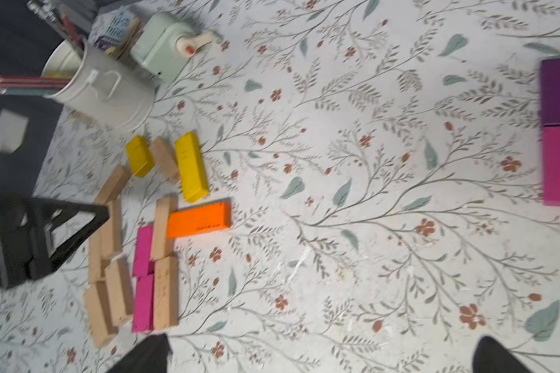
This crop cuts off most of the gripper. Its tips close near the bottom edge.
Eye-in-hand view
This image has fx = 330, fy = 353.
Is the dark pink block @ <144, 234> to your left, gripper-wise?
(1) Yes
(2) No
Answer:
(1) Yes
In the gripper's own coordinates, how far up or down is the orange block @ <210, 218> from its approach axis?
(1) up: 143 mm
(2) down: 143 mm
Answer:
(2) down: 143 mm
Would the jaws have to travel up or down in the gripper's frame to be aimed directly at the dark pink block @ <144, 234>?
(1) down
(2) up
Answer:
(1) down
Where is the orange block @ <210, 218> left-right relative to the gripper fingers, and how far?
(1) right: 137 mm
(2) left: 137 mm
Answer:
(2) left: 137 mm
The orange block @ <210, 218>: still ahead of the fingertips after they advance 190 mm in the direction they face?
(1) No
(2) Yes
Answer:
(2) Yes
